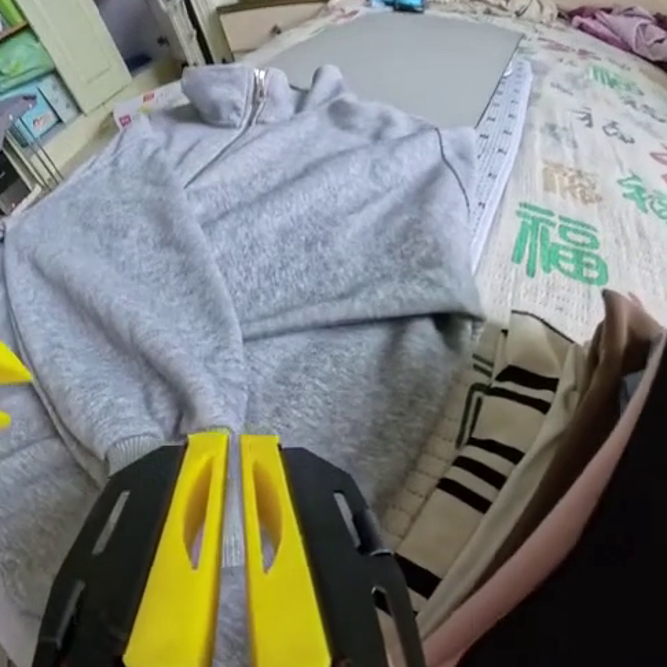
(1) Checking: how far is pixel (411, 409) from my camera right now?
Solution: 32.8 cm or so.
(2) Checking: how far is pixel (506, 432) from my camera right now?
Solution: 31.2 cm or so.
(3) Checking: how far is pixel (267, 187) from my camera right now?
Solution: 53.5 cm or so.
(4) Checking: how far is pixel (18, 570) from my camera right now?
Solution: 23.2 cm or so.
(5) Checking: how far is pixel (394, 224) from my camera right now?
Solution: 45.5 cm or so.
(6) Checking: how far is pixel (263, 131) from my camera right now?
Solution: 64.8 cm or so.
